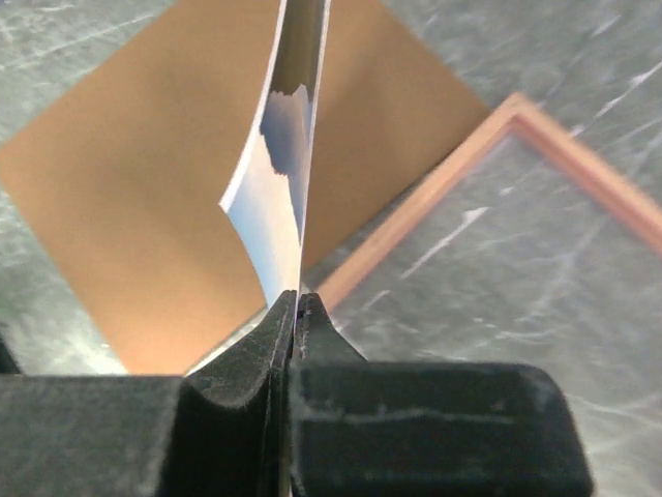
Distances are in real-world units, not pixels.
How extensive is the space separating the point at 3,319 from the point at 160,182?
0.20 meters

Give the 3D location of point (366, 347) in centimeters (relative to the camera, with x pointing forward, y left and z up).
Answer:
(39.2, -3.1, -8.6)

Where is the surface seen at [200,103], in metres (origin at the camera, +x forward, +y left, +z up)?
(0.437, 0.129, 0.143)

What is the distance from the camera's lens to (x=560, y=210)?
15.57 inches

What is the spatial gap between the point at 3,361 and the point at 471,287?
17.30 inches

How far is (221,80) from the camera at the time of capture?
439mm

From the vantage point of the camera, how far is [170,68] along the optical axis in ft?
1.46

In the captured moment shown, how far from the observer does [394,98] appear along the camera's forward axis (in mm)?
420

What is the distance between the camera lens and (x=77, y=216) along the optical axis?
0.43 m

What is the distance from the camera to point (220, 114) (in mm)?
434

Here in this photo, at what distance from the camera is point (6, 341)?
16.60 inches

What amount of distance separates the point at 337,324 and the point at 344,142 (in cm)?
16.7

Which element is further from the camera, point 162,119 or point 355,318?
point 162,119

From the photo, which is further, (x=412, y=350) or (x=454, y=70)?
(x=454, y=70)

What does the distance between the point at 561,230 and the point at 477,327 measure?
0.11 m

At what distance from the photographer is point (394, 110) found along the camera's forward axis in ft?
1.37

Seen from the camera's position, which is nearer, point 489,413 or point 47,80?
point 489,413

